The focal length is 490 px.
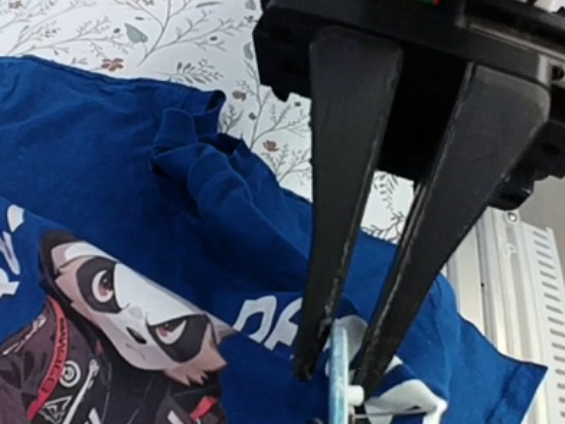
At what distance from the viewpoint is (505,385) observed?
0.895 ft

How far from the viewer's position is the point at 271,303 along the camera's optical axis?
25.5cm

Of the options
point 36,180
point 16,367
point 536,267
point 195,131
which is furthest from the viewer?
point 536,267

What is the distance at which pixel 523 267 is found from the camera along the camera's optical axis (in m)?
0.352

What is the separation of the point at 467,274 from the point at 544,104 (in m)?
0.255

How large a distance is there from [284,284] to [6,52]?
27.9 cm

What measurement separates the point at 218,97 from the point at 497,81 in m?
0.266

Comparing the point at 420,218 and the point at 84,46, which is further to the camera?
the point at 84,46

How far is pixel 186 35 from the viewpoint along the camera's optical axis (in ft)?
1.348

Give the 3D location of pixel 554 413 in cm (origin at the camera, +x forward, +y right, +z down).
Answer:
(27.1, 17.5, 13.6)

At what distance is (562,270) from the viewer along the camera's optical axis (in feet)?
1.200

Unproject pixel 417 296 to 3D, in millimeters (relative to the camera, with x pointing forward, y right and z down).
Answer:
(99, 28, 18)

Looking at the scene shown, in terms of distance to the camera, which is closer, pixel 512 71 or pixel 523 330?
pixel 512 71

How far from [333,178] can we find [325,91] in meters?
0.019

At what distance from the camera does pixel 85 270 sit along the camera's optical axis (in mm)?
183

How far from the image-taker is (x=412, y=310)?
0.100 m

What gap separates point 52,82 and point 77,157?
0.075 meters

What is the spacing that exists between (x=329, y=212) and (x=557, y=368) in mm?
287

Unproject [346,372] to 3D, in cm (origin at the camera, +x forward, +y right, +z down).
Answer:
(9.5, 1.2, 3.2)

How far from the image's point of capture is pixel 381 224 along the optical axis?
1.108 feet

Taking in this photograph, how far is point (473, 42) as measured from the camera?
102mm

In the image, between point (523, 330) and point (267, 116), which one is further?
point (267, 116)

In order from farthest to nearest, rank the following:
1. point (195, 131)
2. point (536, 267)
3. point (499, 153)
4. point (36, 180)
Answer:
point (536, 267) → point (195, 131) → point (36, 180) → point (499, 153)
